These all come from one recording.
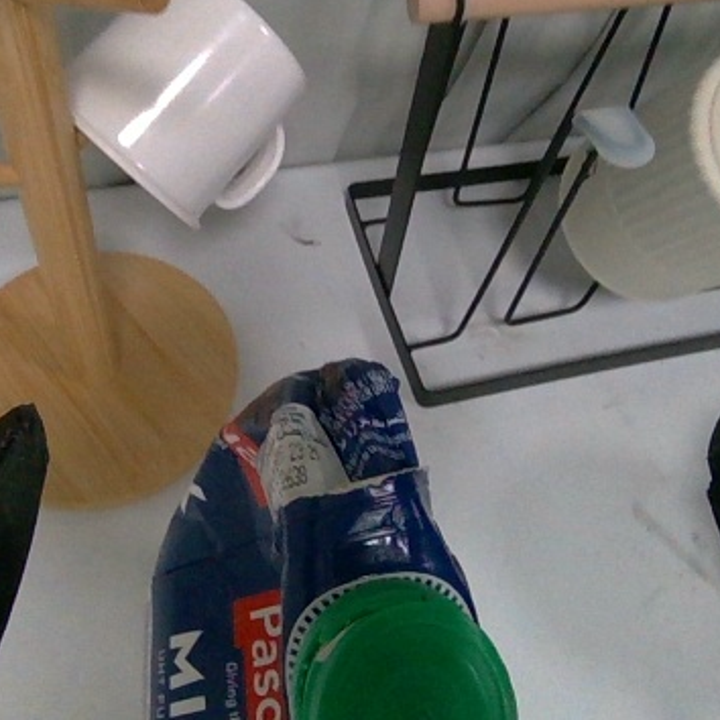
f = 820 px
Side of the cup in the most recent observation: left.
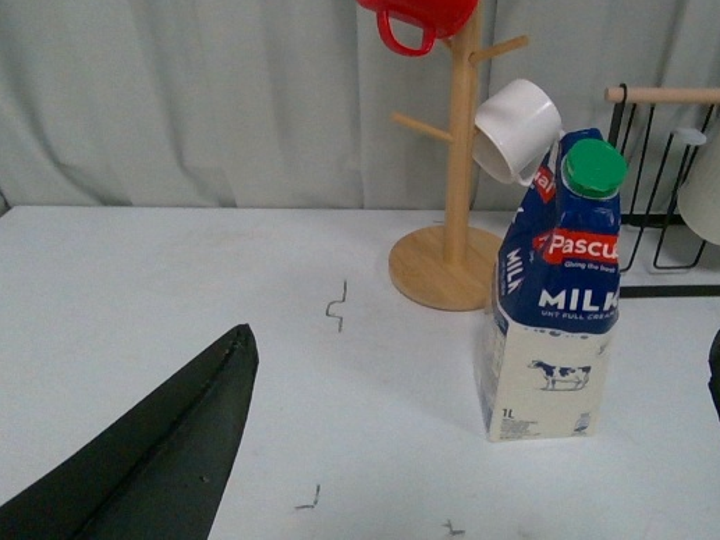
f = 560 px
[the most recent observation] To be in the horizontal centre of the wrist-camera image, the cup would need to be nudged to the left.
